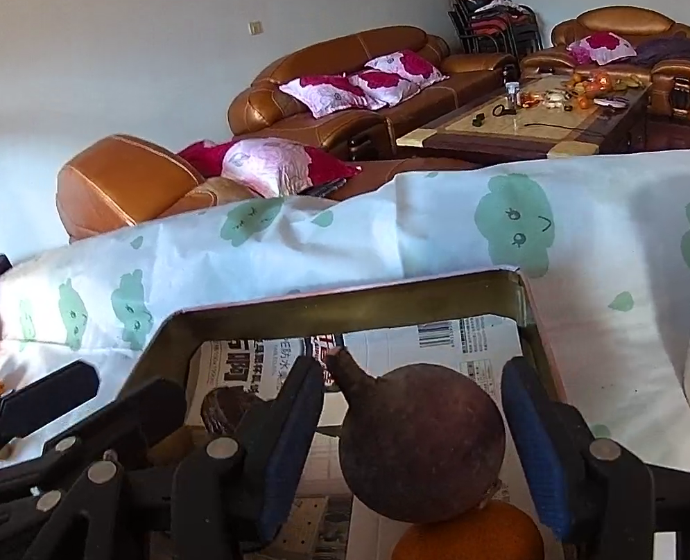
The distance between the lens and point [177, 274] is 28.6 cm.
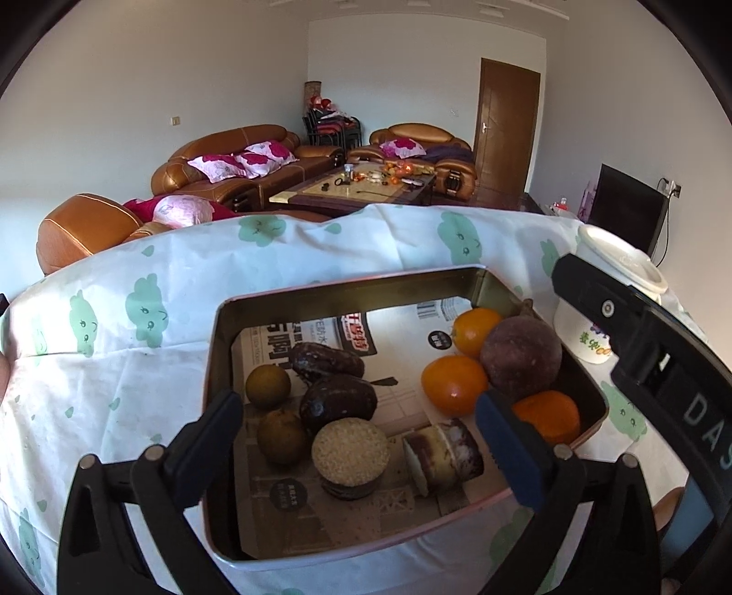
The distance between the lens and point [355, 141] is 348.6 cm.
